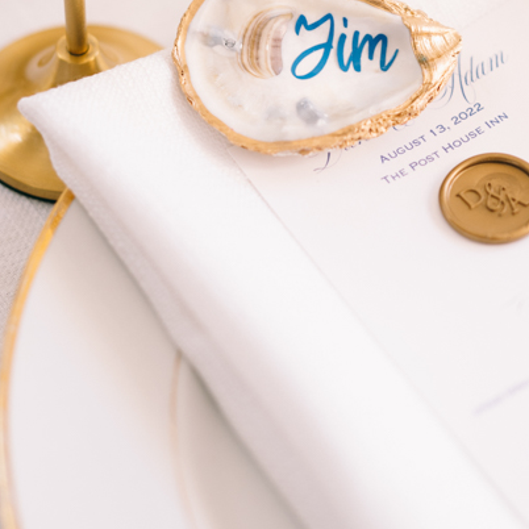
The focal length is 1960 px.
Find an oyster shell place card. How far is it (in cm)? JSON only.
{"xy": [305, 61], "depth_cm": 48.2}
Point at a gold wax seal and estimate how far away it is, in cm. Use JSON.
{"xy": [494, 198], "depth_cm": 46.7}
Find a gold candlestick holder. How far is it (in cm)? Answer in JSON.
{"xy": [71, 44], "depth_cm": 51.2}
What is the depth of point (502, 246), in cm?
45.9
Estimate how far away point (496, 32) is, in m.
0.50
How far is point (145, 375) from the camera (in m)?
0.45
